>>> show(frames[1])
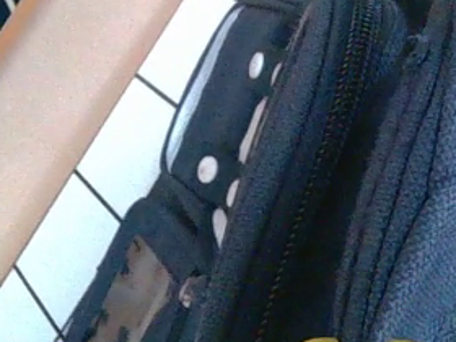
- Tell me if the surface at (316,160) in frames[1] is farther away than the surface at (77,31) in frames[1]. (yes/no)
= No.
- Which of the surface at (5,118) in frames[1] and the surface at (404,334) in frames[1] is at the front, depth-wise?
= surface at (404,334) in frames[1]
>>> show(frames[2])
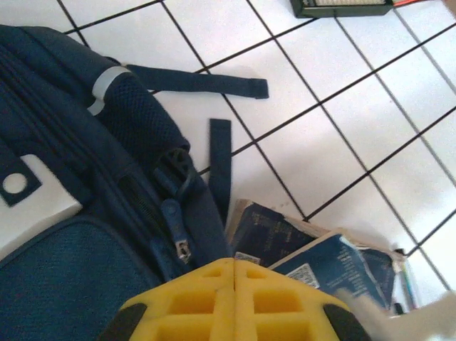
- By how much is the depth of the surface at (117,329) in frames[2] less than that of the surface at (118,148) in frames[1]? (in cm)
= 51
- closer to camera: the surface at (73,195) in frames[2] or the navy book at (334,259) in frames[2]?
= surface at (73,195) in frames[2]
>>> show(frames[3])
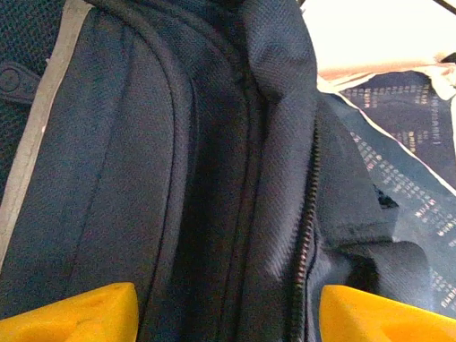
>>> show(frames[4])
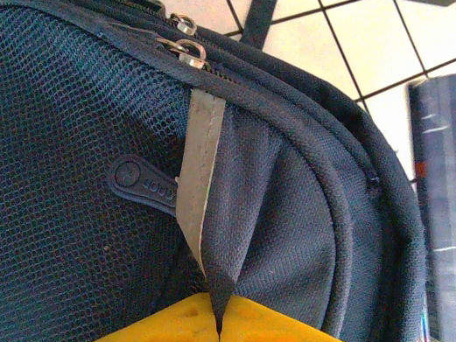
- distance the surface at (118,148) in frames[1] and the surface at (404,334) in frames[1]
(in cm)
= 49
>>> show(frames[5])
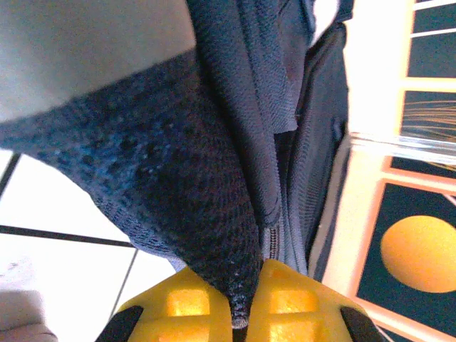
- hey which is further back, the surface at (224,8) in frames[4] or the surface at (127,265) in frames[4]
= surface at (224,8) in frames[4]
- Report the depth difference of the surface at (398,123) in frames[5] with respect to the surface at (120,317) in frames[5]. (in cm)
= 63
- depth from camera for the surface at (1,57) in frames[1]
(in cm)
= 52
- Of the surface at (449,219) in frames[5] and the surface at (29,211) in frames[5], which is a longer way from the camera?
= surface at (449,219) in frames[5]
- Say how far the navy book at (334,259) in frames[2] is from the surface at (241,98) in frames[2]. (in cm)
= 19
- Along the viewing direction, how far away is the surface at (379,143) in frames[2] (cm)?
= 34
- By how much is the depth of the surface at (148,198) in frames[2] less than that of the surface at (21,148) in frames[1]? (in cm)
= 38
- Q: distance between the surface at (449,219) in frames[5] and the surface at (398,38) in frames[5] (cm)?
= 47
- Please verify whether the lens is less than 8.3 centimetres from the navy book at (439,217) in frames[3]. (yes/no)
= No.
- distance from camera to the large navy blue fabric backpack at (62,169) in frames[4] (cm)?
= 10
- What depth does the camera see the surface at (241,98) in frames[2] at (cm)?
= 32
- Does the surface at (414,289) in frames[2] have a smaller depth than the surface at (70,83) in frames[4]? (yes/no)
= No.
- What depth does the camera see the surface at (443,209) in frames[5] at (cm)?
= 68
